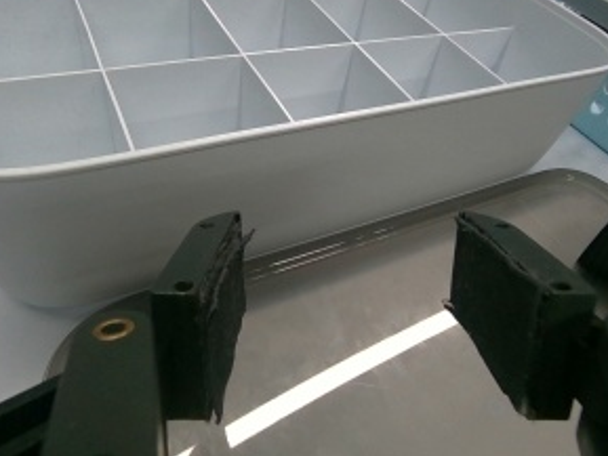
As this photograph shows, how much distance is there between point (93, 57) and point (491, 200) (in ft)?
0.695

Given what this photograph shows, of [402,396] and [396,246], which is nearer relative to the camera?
[402,396]

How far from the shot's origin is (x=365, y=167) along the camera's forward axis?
181mm

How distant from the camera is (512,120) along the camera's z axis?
209 millimetres

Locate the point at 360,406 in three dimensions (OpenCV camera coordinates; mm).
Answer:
(21, 66, 168)

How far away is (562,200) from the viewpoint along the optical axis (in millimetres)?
263

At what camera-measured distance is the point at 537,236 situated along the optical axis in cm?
24.2

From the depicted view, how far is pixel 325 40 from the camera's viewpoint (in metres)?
0.255

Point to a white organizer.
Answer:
(203,167)

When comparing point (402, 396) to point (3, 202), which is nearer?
point (3, 202)

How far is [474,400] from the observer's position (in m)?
0.178

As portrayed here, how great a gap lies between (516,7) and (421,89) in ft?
0.251

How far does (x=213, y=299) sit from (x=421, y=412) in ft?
0.410

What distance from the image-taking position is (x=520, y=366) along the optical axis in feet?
0.253

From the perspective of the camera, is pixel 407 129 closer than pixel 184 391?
No

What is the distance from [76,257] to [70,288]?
0.76 inches

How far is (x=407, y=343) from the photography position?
189 mm

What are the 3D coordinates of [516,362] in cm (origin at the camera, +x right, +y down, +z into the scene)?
(3.6, 2.3, 7.8)
